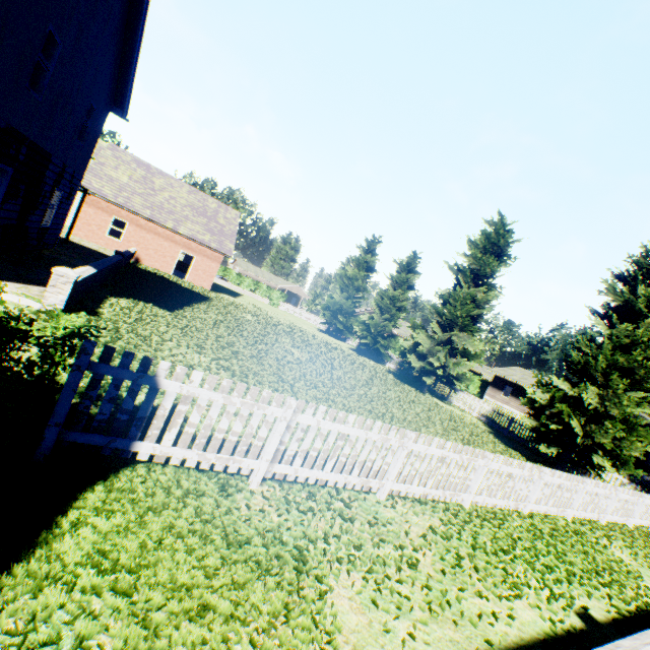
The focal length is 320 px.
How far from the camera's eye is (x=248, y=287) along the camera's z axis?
72.8 meters

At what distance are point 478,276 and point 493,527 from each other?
19239 mm

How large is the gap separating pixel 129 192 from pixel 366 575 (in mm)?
28932

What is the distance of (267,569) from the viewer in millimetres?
3314

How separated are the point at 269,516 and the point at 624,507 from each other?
13.5 m

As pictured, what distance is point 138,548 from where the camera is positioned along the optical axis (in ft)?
9.61

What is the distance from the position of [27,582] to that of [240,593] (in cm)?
162

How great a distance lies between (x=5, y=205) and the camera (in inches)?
359

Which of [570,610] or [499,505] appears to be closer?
[570,610]

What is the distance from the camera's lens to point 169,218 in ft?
84.0

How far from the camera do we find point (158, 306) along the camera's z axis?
13.0 meters

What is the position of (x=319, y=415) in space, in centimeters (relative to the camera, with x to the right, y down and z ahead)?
(-8, 136, 485)

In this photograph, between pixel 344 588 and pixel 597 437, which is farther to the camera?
pixel 597 437

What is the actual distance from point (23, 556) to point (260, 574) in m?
1.98

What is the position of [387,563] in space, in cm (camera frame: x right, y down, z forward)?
(80, 305, 416)

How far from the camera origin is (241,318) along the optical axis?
19.3 metres

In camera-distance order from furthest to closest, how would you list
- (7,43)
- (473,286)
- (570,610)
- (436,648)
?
(473,286) > (7,43) > (570,610) > (436,648)

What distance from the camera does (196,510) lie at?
3646mm

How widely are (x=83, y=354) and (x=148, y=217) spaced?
82.3 feet

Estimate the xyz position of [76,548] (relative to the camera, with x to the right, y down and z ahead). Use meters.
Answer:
(-2.06, 1.86, 2.69)

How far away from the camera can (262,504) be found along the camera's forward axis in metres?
4.31

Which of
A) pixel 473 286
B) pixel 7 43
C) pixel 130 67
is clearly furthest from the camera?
pixel 473 286

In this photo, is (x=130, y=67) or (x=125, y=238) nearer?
(x=130, y=67)
